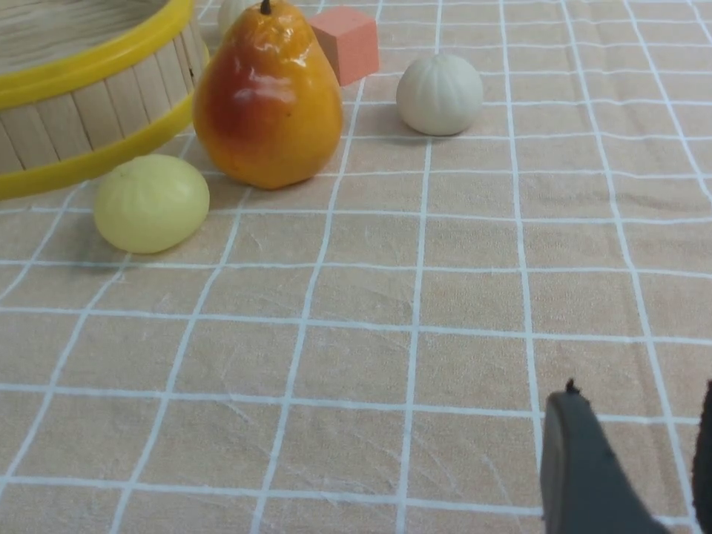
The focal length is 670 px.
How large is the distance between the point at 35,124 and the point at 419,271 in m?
0.217

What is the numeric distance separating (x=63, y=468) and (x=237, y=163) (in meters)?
0.165

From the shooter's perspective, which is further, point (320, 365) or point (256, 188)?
point (256, 188)

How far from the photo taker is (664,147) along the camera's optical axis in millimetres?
372

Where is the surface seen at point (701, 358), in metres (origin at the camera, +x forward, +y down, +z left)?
(0.263, 0.036, -0.137)

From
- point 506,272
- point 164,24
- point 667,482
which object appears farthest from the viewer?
point 164,24

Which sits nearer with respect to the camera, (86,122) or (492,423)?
(492,423)

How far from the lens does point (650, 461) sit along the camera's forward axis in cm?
23.2

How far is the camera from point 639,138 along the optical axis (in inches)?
14.97

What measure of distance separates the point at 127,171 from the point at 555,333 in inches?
8.20

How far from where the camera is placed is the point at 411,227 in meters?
0.335

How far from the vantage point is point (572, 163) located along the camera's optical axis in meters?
0.367

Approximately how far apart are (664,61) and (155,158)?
332 millimetres

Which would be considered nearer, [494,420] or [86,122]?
[494,420]

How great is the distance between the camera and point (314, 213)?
13.70 inches

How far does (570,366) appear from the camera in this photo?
0.264m

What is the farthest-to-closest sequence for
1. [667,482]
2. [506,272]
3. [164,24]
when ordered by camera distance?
[164,24] → [506,272] → [667,482]

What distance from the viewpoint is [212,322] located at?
296mm

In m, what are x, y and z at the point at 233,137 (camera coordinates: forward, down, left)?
(0.333, -0.063, 0.060)

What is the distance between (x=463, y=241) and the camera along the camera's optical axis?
32.5cm

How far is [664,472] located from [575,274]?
3.95 inches

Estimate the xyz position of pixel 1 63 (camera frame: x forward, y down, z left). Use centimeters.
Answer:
(44.1, -13.0, 22.6)

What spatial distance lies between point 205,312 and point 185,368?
31 millimetres
